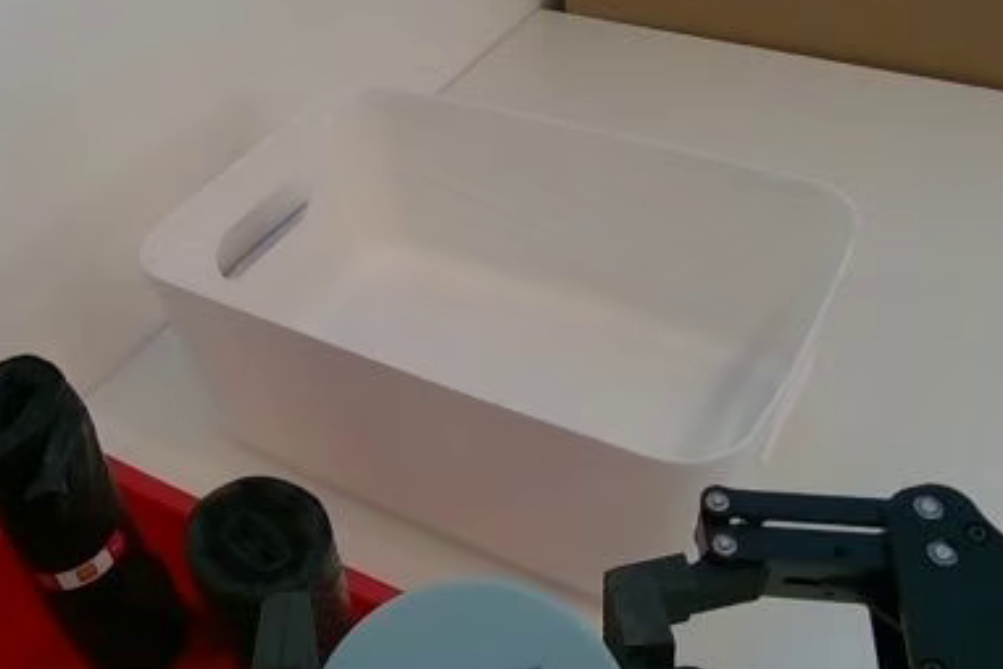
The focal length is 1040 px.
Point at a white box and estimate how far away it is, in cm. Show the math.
Position in the image: (514, 325)
Edge pixels: (397, 512), (544, 123)
Size in pixels = sqrt((544 - 397)**2 + (512 - 123)**2) = 416 px
Real size ~ 21.6 cm
Depth = focal length * real size / size in pixels = 1040 * 21.6 / 416 = 54.0 cm
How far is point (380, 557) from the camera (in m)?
0.484
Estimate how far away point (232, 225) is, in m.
0.558
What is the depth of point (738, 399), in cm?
53.6
